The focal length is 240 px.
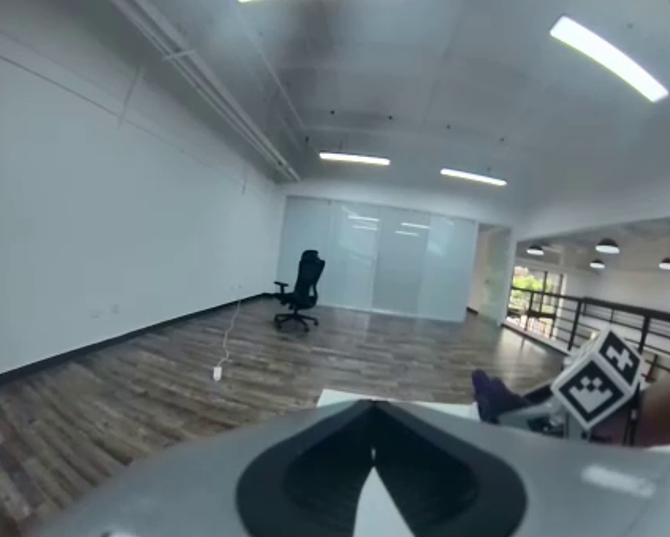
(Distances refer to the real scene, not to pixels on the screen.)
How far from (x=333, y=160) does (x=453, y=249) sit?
9.893 feet

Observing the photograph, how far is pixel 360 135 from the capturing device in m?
4.07

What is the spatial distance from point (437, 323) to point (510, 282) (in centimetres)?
179.2

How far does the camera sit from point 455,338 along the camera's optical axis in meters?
3.29

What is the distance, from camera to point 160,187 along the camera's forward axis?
2252 millimetres

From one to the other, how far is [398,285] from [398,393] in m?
2.99

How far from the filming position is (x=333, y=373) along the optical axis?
6.645 feet

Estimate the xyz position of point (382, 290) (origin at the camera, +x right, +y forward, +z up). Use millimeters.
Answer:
(927, 4604, -431)

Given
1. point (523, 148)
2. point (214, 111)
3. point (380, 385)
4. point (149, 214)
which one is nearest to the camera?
point (380, 385)

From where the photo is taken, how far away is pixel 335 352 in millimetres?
2485

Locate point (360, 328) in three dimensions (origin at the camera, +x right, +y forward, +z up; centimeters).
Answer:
(36.6, 344.5, -89.0)

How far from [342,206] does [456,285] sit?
2.79m

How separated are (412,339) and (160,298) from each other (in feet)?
10.42

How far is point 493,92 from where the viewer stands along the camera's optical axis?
7.746 feet

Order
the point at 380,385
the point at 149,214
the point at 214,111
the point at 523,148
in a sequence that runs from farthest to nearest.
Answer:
the point at 523,148
the point at 214,111
the point at 149,214
the point at 380,385

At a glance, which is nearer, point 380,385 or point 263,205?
point 380,385

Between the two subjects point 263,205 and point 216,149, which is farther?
point 263,205

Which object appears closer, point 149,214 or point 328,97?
point 149,214

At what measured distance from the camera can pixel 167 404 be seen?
1.28 metres

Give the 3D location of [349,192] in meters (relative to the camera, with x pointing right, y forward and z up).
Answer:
(0.265, 4.682, 1.517)

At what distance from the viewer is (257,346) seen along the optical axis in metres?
2.43

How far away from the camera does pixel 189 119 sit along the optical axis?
2.38 meters

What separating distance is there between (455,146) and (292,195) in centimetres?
325.9
